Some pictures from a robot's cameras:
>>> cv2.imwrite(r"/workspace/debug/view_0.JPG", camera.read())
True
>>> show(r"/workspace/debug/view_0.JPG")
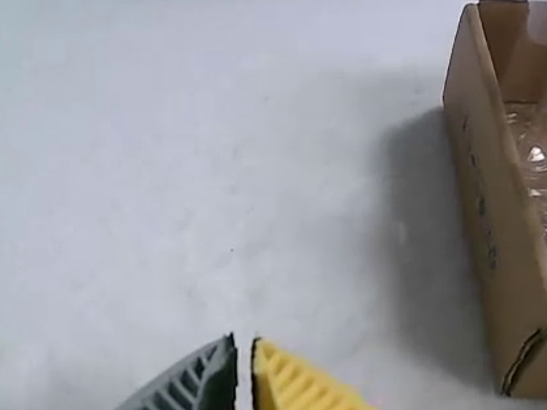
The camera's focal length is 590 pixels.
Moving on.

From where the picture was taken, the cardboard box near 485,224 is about 20.4 centimetres away.
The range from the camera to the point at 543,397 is 18.0 centimetres.
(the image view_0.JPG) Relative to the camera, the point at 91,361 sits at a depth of 19.7 centimetres.
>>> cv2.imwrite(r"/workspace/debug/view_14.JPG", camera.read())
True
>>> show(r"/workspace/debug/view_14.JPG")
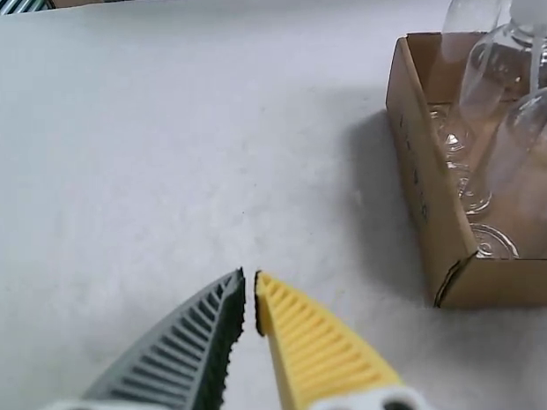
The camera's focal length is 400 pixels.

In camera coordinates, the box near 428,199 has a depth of 18.8 centimetres.
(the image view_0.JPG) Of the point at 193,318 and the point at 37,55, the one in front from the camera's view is the point at 193,318.
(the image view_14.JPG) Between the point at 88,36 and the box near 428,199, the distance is 32.1 centimetres.
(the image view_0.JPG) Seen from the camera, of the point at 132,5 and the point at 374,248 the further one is the point at 132,5.
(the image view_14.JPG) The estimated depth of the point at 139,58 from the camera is 32.6 centimetres.
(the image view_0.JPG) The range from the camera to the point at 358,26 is 32.0 centimetres.
